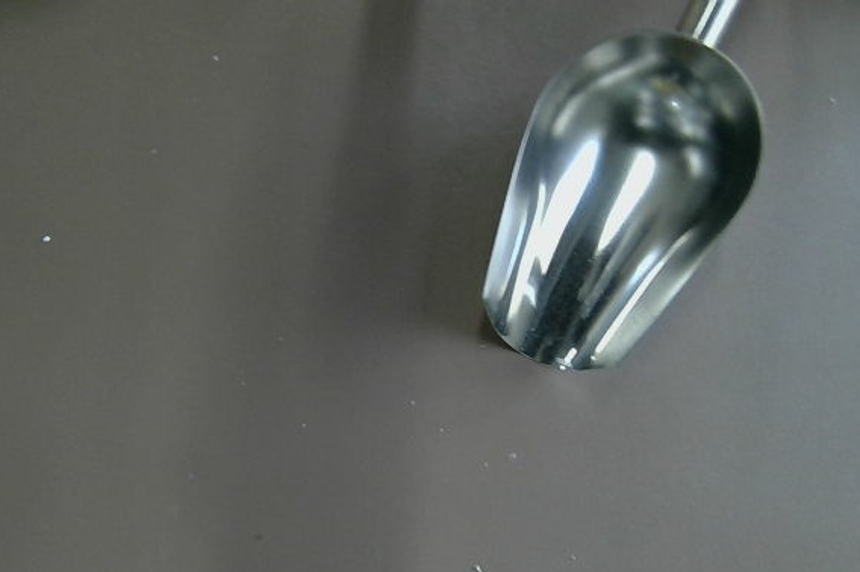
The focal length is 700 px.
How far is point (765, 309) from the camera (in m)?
0.328
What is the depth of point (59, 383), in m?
0.350
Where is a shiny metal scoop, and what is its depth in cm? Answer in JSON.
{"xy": [639, 158], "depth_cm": 31.2}
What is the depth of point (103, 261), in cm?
35.2
